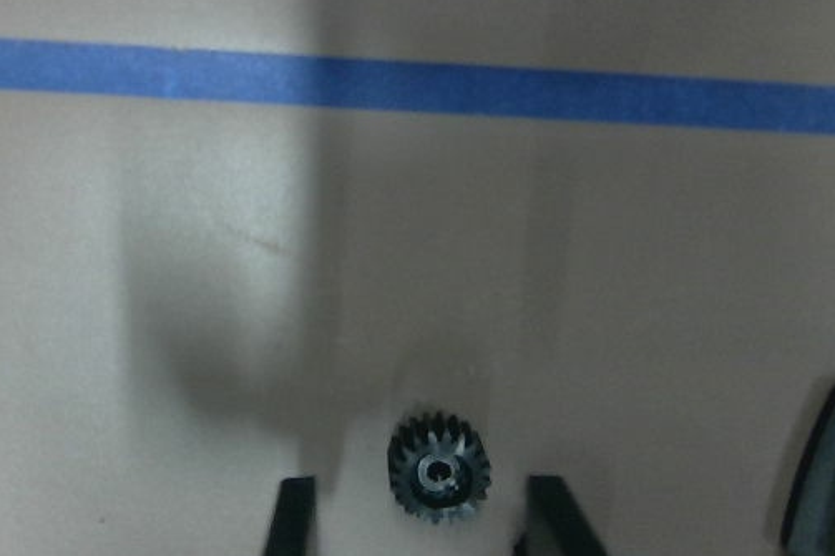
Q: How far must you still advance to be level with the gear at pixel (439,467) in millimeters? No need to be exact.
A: approximately 8 millimeters
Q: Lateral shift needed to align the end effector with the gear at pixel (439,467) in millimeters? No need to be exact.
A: 4 millimeters to the right
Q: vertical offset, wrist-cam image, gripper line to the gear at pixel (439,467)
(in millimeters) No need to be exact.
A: 8 millimeters up
